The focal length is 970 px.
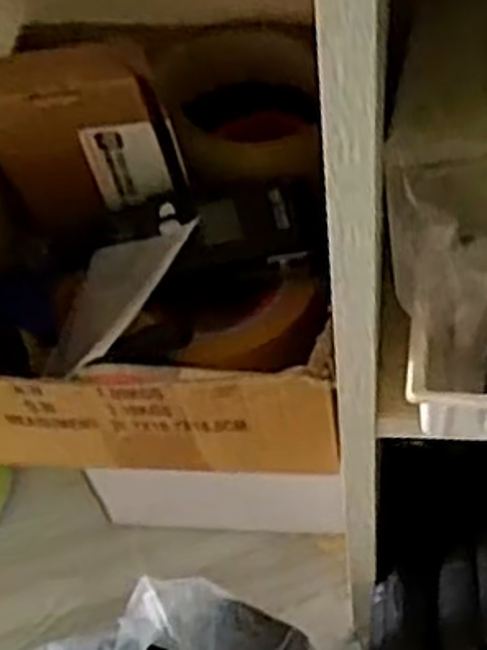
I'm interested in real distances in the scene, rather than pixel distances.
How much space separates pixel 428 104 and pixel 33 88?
18.5 centimetres

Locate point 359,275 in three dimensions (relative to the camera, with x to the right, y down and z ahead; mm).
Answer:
(39, -16, 329)

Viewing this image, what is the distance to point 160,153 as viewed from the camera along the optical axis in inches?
19.75

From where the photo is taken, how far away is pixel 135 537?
66.0 cm

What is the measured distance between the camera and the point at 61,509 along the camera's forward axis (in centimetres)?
66.6

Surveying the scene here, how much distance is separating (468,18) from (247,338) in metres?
0.167

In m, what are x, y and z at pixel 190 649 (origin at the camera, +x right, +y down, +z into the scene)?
(-0.025, 0.149, 0.433)

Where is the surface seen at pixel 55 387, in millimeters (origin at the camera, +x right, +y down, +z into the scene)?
(-80, 28, 425)

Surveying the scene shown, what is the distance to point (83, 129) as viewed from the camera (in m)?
0.481

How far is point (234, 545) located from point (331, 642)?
10.4cm

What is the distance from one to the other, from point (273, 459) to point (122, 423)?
72 millimetres

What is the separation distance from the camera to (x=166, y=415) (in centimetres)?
43.2

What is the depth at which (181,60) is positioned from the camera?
1.754 ft

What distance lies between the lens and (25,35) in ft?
1.826

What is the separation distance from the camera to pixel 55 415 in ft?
1.438

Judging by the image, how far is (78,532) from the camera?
66.0 cm

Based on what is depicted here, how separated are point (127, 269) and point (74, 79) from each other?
87 mm

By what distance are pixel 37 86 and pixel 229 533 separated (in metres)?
0.322
